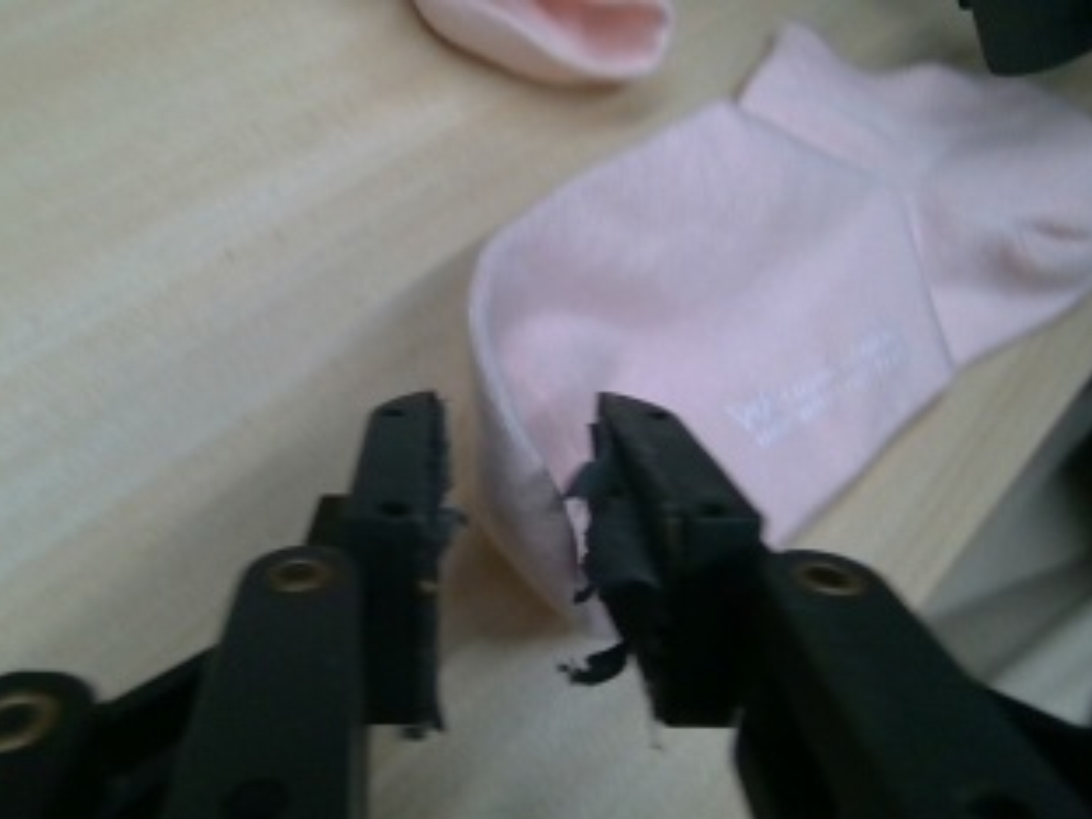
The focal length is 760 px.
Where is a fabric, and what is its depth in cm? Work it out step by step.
Location: (764, 278)
Edges: (662, 138), (880, 447)
Apparent size = √((880 − 662)² + (447 − 138)²) = 378 px
Real size ≈ 7.8 cm
Distance from the camera = focal length × real size / apparent size = 760 × 7.8 / 378 = 15.7 cm
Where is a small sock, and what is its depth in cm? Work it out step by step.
Location: (568, 43)
Edges: (456, 42), (666, 42)
Apparent size = 666 − 456 = 210 px
Real size ≈ 4.5 cm
Distance from the camera = focal length × real size / apparent size = 760 × 4.5 / 210 = 16.3 cm
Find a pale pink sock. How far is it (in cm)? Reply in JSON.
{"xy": [701, 288], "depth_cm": 14.6}
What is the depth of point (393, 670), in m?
0.076
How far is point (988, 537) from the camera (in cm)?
20.9
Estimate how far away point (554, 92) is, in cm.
16.9
